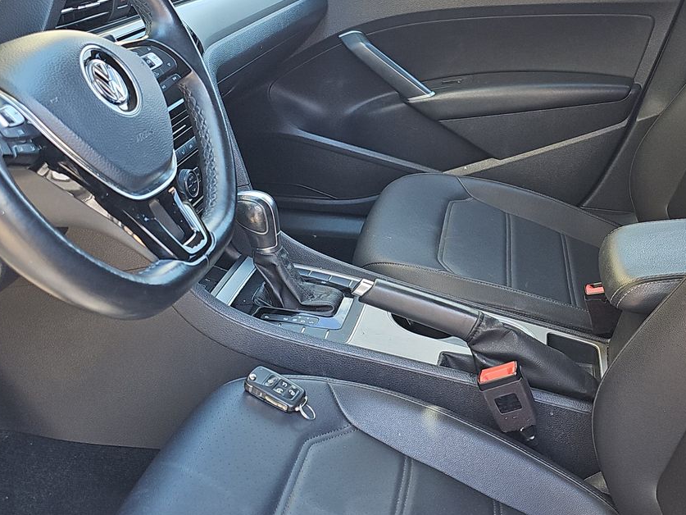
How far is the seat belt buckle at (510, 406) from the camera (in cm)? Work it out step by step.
Endpoints: (494, 365), (530, 442)
Actual size ≈ 9.8 cm
Size in pixels = √((530 − 494)² + (442 − 365)²) = 85 px
Focal length ≈ 870 px
Depth = focal length × actual size ÷ size in pixels = 870 × 9.8 ÷ 85 = 100.3 cm
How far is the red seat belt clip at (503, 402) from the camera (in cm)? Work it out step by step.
Endpoints: (494, 366), (530, 442)
Actual size ≈ 9.8 cm
Size in pixels = √((530 − 494)² + (442 − 366)²) = 84 px
Depth = focal length × actual size ÷ size in pixels = 870 × 9.8 ÷ 84 = 101.5 cm
